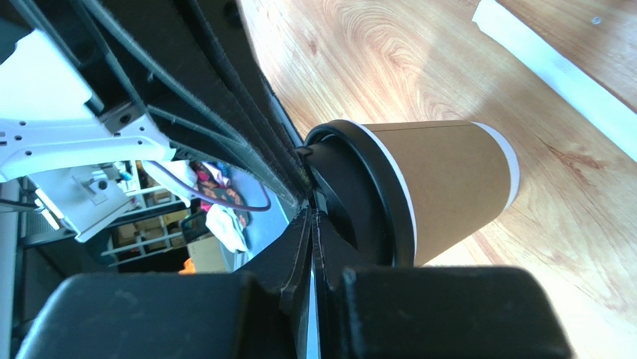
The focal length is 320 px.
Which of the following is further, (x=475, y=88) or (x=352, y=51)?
(x=352, y=51)

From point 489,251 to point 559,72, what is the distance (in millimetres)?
111

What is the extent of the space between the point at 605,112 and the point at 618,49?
0.025 meters

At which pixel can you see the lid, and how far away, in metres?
(359, 194), 0.126 metres

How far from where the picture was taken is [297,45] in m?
0.375

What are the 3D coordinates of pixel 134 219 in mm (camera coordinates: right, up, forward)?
(-2432, -572, 4328)

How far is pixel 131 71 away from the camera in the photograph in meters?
0.129

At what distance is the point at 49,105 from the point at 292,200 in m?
0.372

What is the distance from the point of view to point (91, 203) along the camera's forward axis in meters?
0.915

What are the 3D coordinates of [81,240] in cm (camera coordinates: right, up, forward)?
(-56.5, -15.3, 77.4)

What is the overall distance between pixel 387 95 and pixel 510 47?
0.102 metres

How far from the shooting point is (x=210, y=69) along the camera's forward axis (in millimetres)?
116

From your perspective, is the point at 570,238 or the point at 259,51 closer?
the point at 570,238

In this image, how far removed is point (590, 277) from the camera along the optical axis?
15.5 cm

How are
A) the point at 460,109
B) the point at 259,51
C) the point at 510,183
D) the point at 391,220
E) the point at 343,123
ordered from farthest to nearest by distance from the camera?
the point at 259,51, the point at 460,109, the point at 510,183, the point at 343,123, the point at 391,220

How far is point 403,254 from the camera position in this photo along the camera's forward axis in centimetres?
12.6

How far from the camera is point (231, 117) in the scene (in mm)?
124

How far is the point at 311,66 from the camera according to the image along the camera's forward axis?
355mm
